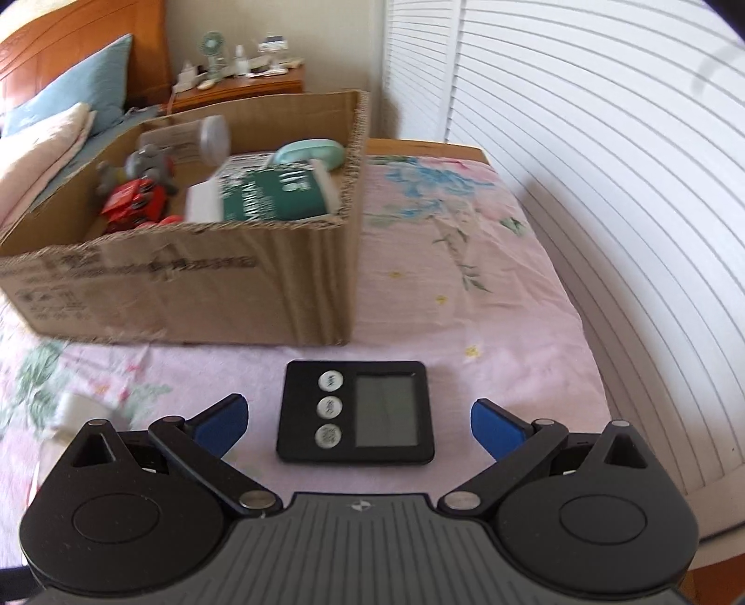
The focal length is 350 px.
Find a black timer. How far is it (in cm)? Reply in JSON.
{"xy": [348, 412], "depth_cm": 15.0}
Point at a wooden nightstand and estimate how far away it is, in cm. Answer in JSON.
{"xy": [231, 89], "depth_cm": 83.9}
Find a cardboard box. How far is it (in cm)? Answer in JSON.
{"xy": [221, 282], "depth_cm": 13.7}
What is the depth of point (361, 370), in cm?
16.3
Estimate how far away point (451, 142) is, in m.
0.635
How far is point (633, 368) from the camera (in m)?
0.267
